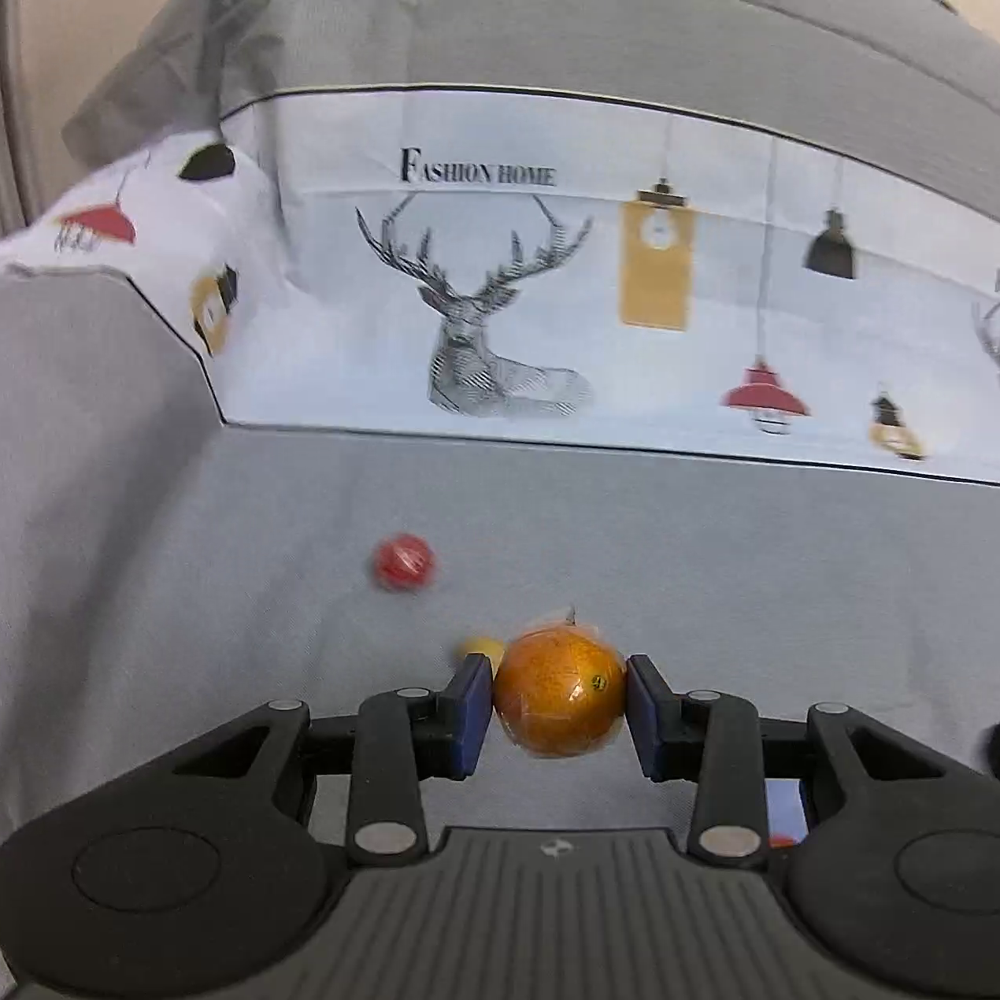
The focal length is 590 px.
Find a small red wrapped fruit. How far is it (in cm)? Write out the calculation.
Location: (400, 560)
Edges: (371, 562), (435, 562)
Span in the image = 435 - 371 = 64 px
True span ≈ 3.5 cm
Distance from the camera = focal length · true span / span in the image = 590 · 3.5 / 64 = 32.3 cm
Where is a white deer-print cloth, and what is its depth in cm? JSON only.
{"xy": [658, 316], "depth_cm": 46.1}
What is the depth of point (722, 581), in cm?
35.5
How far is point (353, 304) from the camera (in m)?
0.438
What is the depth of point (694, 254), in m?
0.450
